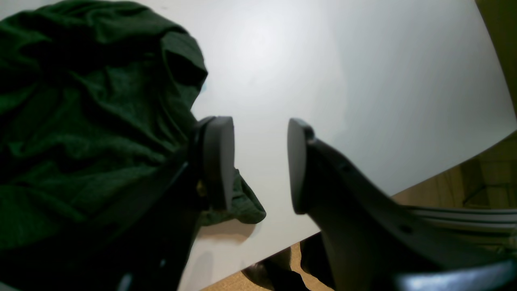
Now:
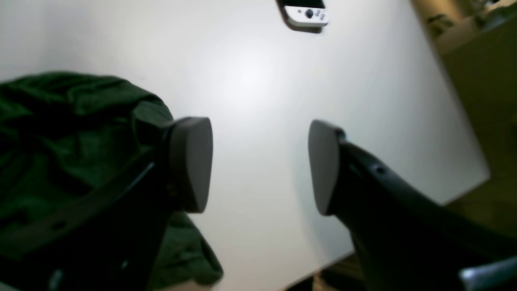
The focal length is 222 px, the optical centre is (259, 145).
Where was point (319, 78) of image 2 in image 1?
[354, 13]
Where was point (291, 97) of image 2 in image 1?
[323, 34]
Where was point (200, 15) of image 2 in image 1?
out of view
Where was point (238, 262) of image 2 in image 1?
[278, 204]
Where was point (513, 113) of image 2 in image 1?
out of view
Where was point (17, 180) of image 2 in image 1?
[52, 115]
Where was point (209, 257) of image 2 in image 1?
[251, 196]
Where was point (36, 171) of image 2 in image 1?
[69, 107]
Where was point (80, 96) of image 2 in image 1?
[100, 21]
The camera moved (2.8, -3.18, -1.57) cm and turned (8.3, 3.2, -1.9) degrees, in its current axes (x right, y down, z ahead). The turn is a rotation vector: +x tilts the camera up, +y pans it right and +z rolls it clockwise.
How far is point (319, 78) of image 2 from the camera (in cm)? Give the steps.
Same point in image 1: (354, 13)
Lens distortion: small
Without the rotation = (354, 13) rotated by (-8.3, -3.2, 1.9) degrees = (337, 58)
Disparity in y = 58 - 78 = -20 px
Pixels from centre = 58 - 145 = -87 px
Depth = (focal length * move down - pixels from centre * move ahead) / disparity = (222 * (-3.18) - (-87) * (-1.57)) / (-20) = (-705.96 - 136.59) / (-20) = -842.55 / (-20) = 42.1 cm
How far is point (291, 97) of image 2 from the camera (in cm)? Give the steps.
Same point in image 1: (323, 34)
Lens distortion: small
Without the rotation = (323, 34) rotated by (-8.3, -3.2, 1.9) degrees = (309, 75)
Disparity in y = 75 - 97 = -22 px
Pixels from centre = 75 - 145 = -70 px
Depth = (focal length * move down - pixels from centre * move ahead) / disparity = (222 * (-3.18) - (-70) * (-1.57)) / (-22) = (-705.96 - 109.9) / (-22) = -815.86 / (-22) = 37.1 cm
